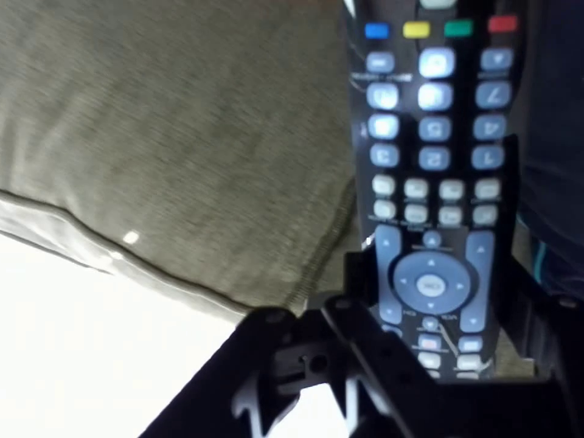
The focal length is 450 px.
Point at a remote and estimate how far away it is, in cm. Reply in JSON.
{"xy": [434, 49], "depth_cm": 10.9}
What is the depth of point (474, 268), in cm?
13.7
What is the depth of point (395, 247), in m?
0.14
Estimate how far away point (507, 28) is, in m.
0.10
